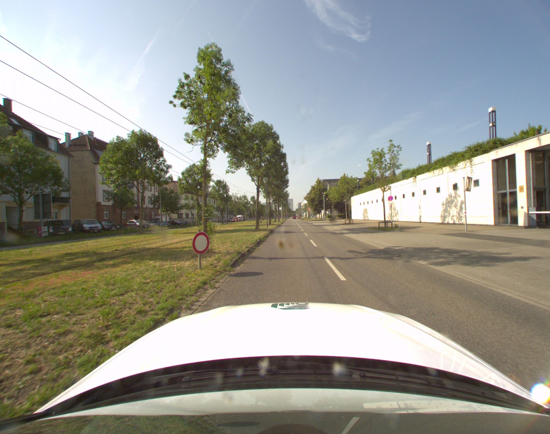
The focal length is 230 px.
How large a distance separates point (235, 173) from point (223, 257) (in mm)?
14644

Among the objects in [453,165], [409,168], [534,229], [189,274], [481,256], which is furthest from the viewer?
[409,168]

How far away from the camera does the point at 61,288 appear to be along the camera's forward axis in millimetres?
4848

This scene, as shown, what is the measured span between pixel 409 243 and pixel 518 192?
414 inches

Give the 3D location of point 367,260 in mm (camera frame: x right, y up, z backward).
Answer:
(3095, -1448, -7580)

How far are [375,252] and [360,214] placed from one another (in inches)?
1693

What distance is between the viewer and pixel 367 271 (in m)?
6.02

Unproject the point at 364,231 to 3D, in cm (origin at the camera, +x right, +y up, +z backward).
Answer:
(774, -120, -1950)

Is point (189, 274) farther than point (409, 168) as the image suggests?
No

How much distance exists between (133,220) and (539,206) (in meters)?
62.3

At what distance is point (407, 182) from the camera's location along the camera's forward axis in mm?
28794

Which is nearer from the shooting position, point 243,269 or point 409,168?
point 243,269

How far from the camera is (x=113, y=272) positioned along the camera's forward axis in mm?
6125

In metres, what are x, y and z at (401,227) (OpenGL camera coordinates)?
(11.50, -0.97, -20.42)

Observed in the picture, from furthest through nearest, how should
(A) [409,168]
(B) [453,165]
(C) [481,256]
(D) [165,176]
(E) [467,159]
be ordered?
(A) [409,168]
(D) [165,176]
(B) [453,165]
(E) [467,159]
(C) [481,256]

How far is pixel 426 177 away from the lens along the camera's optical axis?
2475 cm

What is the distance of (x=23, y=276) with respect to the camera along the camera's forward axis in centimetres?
620

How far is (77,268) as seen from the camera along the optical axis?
22.8 feet

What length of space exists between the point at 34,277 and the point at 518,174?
23908 millimetres

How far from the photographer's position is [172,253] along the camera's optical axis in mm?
8802

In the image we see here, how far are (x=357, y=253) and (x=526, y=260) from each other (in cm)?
486

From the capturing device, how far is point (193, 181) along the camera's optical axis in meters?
33.5
